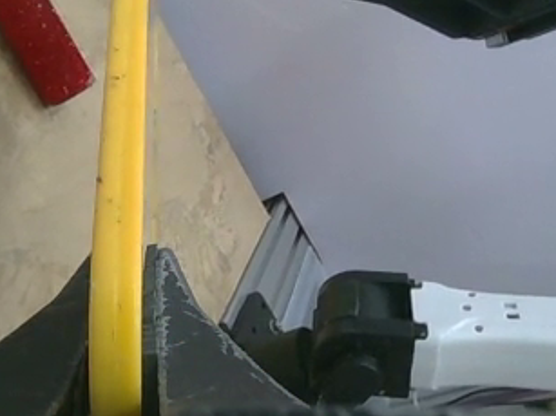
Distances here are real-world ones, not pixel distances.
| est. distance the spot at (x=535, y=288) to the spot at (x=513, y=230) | 75 millimeters |
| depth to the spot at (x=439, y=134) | 773 millimeters |
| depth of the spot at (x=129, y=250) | 88 millimeters |
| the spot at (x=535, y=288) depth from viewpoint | 835 millimeters |
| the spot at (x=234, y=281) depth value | 665 millimeters |
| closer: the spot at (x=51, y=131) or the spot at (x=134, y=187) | the spot at (x=134, y=187) |
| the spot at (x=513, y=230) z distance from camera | 809 millimeters |
